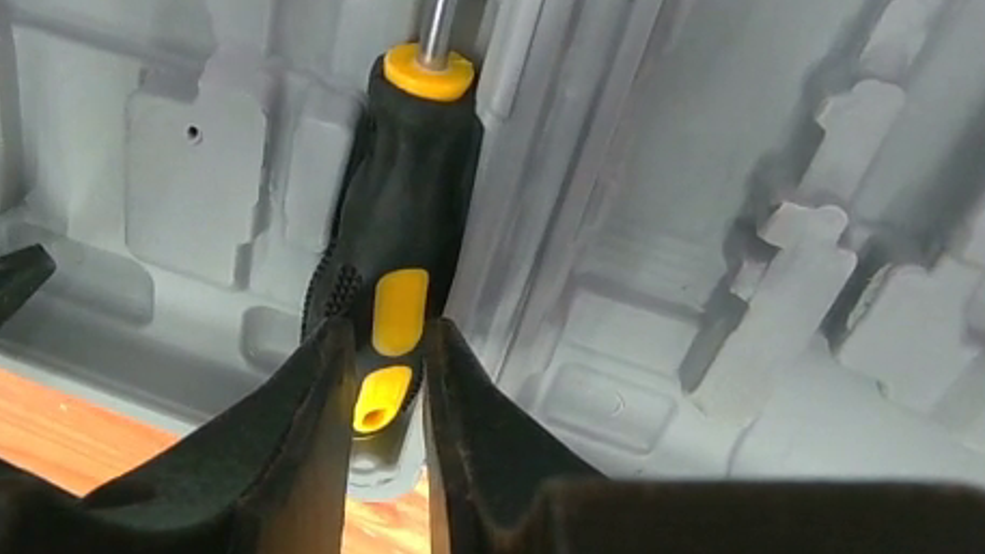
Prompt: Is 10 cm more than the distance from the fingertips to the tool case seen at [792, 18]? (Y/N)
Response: Y.

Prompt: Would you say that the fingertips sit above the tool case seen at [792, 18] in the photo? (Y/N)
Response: N.

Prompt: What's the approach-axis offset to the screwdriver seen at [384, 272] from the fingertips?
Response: 0.7 cm.

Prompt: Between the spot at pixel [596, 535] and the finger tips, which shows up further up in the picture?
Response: The finger tips.

